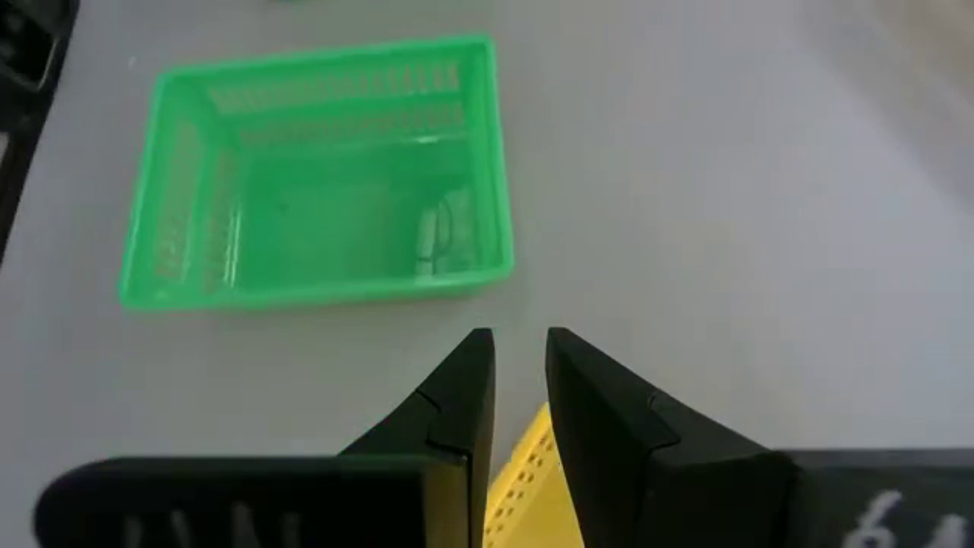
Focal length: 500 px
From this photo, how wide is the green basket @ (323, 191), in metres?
0.151 m
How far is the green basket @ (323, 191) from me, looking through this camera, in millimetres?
258 mm
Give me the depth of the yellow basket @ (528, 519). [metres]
0.207 m
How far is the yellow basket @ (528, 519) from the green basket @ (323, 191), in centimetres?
18.5 cm
